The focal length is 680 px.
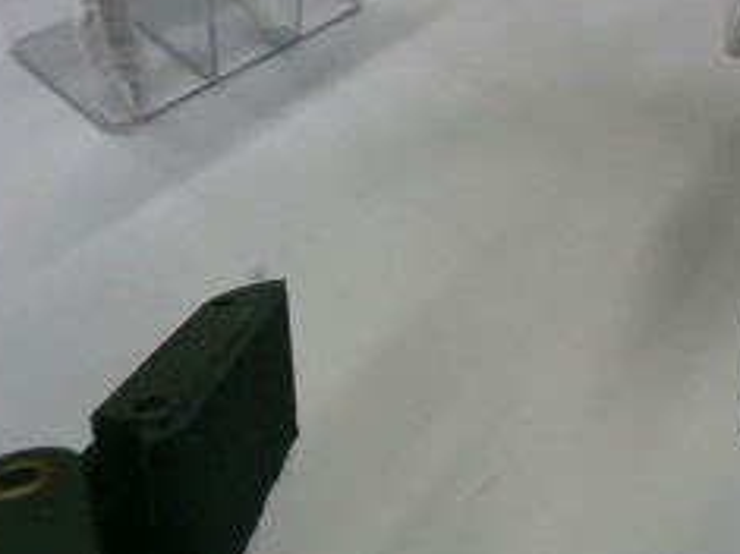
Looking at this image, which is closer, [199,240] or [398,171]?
[199,240]

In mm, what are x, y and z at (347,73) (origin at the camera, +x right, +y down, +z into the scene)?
(-8, -81, 273)

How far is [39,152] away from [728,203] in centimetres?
25.1

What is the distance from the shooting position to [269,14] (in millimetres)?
257

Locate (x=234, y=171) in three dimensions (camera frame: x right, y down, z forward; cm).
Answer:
(-4.4, -3.6, 23.7)

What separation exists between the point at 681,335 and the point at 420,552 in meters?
0.12

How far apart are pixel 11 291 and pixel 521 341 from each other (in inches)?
5.78

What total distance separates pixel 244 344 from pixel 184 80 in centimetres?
18.4

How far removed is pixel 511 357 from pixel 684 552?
0.07m

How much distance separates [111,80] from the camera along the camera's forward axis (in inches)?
8.83

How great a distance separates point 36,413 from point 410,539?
0.10m

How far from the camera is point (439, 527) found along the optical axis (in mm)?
176

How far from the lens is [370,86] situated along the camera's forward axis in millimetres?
271

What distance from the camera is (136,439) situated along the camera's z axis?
6.9cm

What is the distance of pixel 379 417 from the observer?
0.630ft

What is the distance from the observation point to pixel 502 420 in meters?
0.20

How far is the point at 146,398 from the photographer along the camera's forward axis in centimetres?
7.4

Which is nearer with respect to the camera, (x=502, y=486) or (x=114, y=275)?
(x=502, y=486)

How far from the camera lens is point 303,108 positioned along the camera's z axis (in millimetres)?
259

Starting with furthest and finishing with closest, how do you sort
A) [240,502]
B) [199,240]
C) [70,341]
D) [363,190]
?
[363,190] → [199,240] → [70,341] → [240,502]

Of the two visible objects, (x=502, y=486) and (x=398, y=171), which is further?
(x=398, y=171)

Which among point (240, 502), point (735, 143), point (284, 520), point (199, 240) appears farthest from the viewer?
point (735, 143)

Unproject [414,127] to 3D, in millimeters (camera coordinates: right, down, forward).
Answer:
(17, -57, 261)
